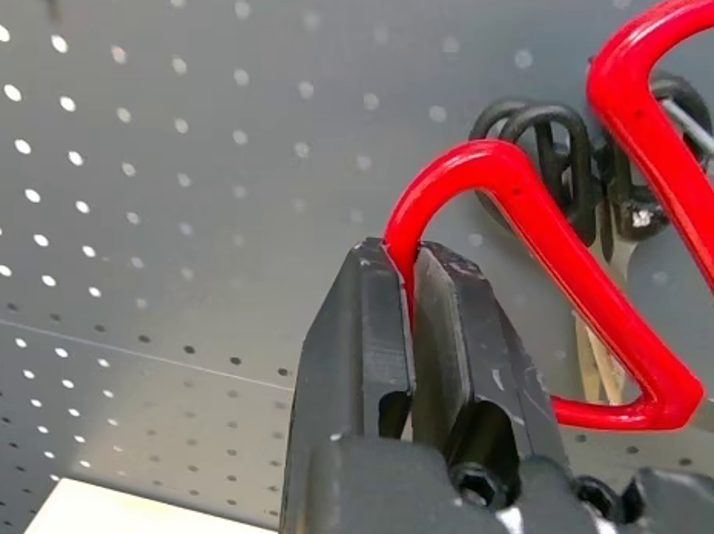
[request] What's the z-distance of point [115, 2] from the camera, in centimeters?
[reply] It's roughly 20 cm from the lens.
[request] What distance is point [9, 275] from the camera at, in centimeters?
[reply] Point [9, 275] sits about 29 cm away.
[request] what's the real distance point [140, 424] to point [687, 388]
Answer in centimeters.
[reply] Somewhere around 30 cm.
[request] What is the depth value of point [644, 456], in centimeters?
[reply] I'd say 27 cm.
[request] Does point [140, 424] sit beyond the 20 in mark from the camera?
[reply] No.
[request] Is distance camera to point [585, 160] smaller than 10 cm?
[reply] No.
